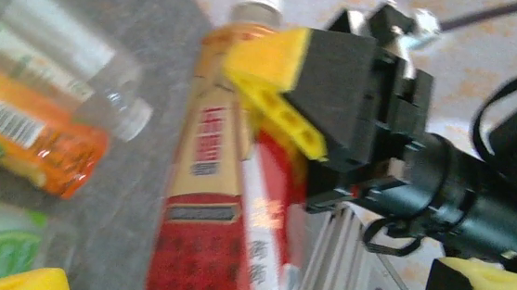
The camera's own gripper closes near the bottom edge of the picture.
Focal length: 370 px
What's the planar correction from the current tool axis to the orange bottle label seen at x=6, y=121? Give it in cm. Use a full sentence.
The sideways and vertical offset from the gripper's axis to the orange bottle label seen at x=6, y=121 is 16.2 cm to the left and 2.2 cm down.
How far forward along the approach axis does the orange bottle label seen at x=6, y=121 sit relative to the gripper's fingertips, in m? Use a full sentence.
The approach depth from the fingertips to the orange bottle label seen at x=6, y=121 is about 0.153 m.
